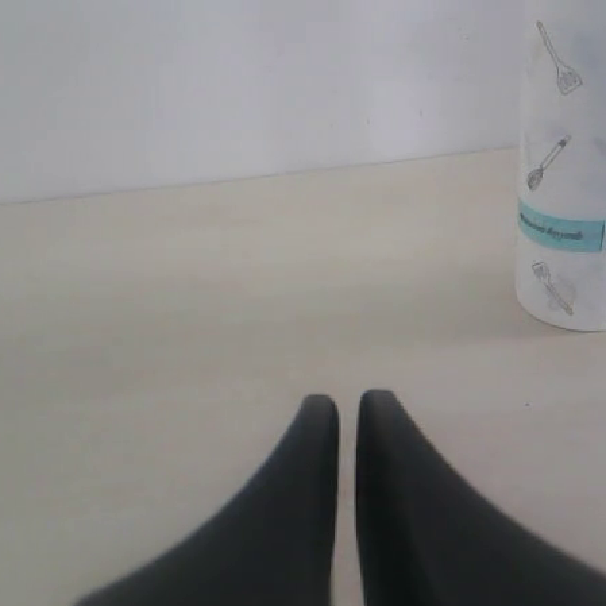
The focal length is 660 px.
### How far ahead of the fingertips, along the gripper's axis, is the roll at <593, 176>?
265 mm

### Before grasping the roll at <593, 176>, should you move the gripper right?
yes

